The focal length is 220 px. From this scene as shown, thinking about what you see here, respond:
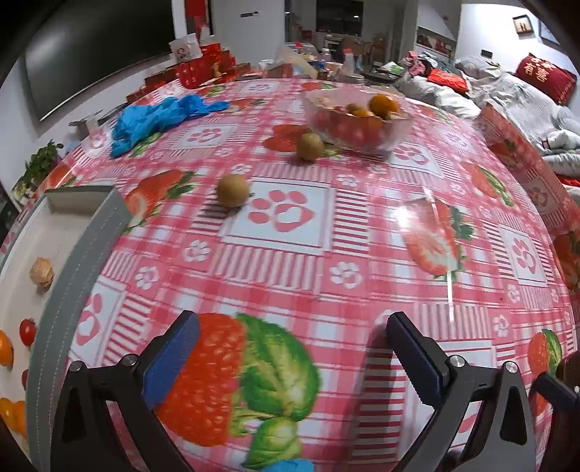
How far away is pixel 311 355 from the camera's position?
4.06 inches

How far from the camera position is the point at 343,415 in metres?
0.084

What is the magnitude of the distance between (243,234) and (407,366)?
12.5cm

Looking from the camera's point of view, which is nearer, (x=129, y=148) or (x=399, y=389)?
(x=399, y=389)

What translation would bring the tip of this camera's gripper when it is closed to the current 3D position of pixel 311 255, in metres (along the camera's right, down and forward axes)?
(0.013, -0.030, 0.010)

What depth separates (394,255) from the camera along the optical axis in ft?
0.477

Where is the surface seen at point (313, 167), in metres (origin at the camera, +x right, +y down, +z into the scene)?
(0.020, -0.076, 0.200)

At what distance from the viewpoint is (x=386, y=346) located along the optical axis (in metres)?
0.107

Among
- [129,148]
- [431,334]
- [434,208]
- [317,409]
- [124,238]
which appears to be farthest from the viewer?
[129,148]

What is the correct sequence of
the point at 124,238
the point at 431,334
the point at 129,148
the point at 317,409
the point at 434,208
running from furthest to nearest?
the point at 129,148
the point at 434,208
the point at 124,238
the point at 431,334
the point at 317,409

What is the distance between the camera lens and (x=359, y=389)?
9.3 cm

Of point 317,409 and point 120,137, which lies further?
point 120,137

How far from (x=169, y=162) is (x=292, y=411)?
0.794 ft

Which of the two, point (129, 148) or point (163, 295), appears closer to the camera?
point (163, 295)

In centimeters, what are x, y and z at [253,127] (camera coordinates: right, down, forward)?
(-5.0, -15.3, 25.2)

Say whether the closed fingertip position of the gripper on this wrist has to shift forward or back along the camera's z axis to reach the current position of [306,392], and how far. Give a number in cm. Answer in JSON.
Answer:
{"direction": "back", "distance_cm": 3.9}

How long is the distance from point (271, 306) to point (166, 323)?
6.1cm

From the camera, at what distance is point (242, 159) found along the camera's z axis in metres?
0.203

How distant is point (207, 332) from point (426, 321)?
0.128 metres

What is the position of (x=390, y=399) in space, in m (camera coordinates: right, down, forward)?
(0.051, 0.078, 0.089)

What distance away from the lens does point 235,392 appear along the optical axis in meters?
0.089

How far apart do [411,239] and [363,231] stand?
42 mm

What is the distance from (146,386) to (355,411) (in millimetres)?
93

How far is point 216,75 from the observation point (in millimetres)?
1799

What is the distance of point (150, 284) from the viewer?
0.389ft

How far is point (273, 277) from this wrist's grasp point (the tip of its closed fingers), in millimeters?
21

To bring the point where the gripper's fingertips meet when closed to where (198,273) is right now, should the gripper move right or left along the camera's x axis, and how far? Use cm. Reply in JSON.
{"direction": "left", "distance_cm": 5.7}
